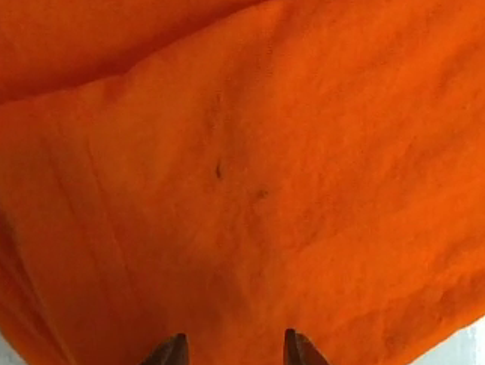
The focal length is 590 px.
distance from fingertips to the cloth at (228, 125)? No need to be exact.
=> 2 inches
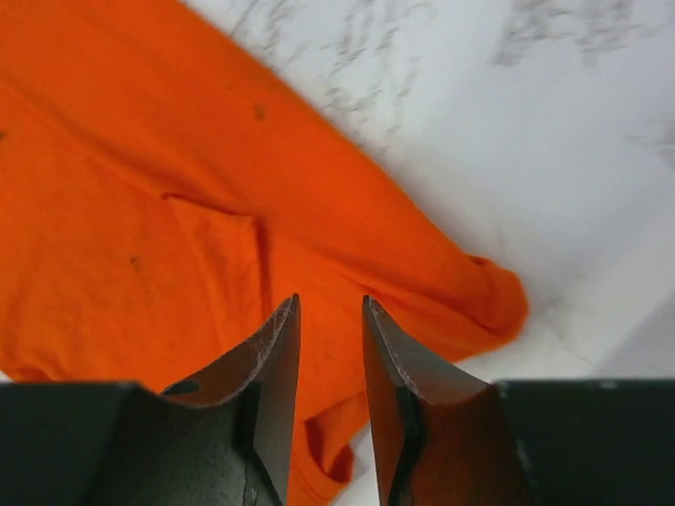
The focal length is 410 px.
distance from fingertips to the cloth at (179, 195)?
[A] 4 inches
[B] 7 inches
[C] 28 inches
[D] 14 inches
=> B
